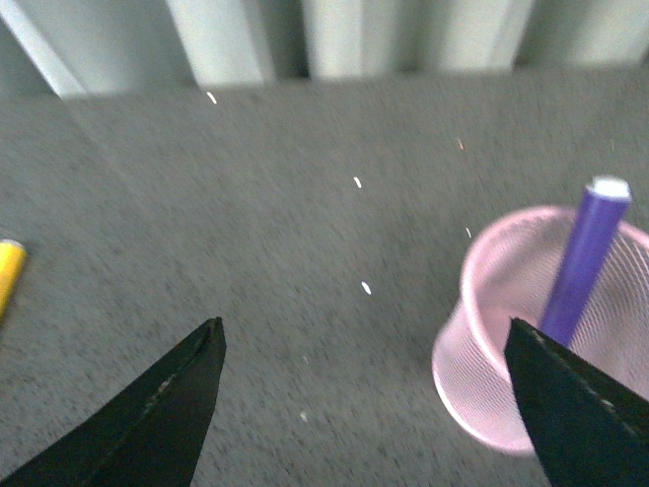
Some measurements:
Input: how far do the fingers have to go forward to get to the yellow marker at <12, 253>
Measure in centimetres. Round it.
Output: Still 17 centimetres.
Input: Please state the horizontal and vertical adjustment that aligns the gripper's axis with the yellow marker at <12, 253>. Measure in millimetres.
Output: Move the gripper 230 millimetres left and 75 millimetres down.
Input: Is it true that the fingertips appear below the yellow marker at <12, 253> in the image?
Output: Yes.
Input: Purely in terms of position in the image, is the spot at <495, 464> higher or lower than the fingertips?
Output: The spot at <495, 464> is lower in the image.
